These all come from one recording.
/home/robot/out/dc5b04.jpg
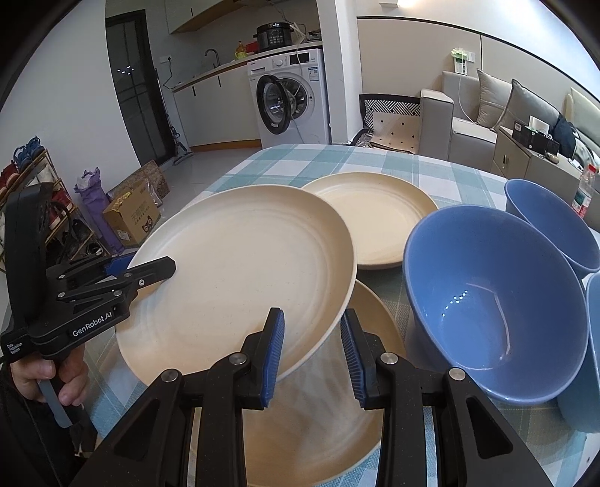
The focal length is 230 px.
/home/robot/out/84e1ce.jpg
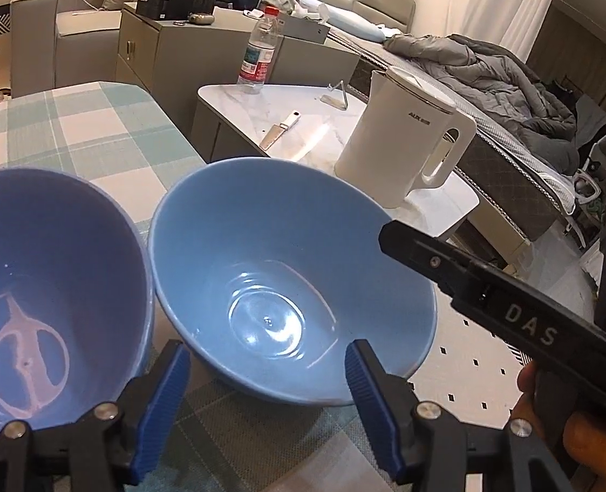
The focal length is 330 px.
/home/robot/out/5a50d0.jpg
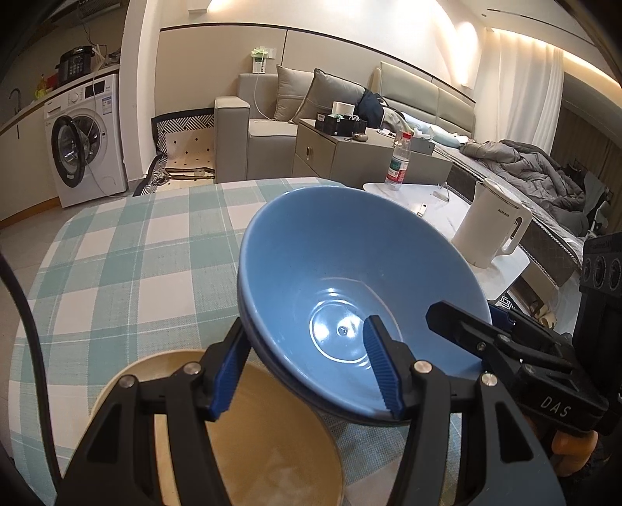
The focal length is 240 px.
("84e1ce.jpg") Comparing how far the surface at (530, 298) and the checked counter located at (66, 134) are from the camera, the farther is the checked counter located at (66, 134).
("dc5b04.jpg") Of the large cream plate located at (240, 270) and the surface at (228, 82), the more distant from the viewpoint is the surface at (228, 82).
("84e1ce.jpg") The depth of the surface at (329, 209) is 24.1 cm.
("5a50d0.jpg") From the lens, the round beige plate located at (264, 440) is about 15.1 cm away.
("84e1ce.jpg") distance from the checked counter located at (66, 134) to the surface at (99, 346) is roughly 29.0 cm
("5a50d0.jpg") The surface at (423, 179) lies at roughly 101.0 cm from the camera.
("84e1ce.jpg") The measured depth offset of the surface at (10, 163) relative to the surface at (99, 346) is 9.1 cm.
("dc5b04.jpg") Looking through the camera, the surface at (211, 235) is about 20.1 cm away.
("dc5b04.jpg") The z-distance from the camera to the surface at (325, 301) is 14.3 cm.
